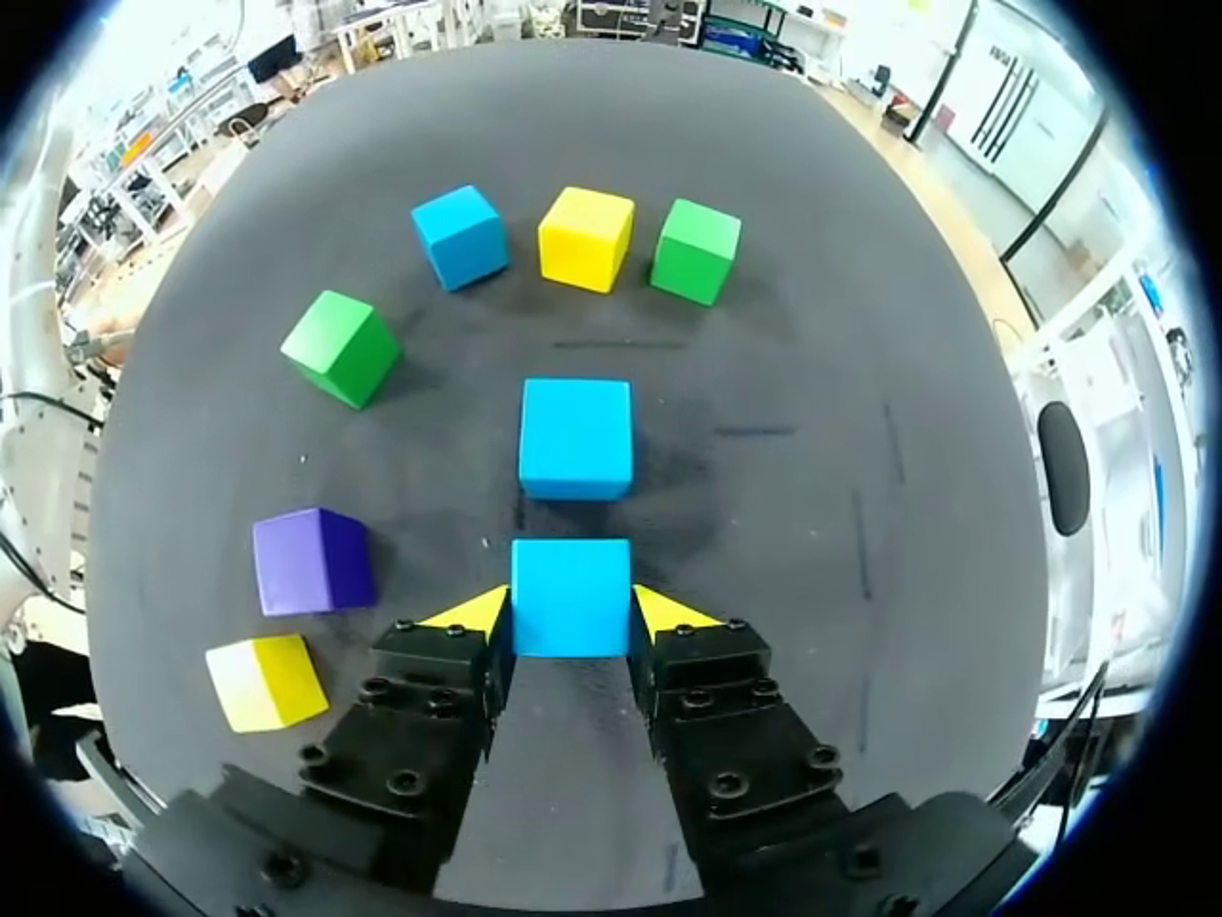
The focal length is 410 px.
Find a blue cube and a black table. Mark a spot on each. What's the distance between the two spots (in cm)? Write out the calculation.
Blue cube: at (569, 583), depth ≈ 9.3 cm
Black table: at (860, 480), depth ≈ 13.8 cm
Gap across the image ≈ 11.8 cm
Depth gap = 13.8 − 9.3 = 4.5 cm
Straight-line distance = √(gap across the image² + depth gap²) = √(11.8² + 4.5²) = 12.6 cm
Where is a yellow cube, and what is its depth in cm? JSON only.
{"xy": [587, 237], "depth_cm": 13.5}
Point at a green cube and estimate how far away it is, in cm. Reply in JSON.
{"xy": [697, 251], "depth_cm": 13.7}
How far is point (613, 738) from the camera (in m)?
0.106
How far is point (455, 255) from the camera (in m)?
0.142
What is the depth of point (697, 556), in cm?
12.7
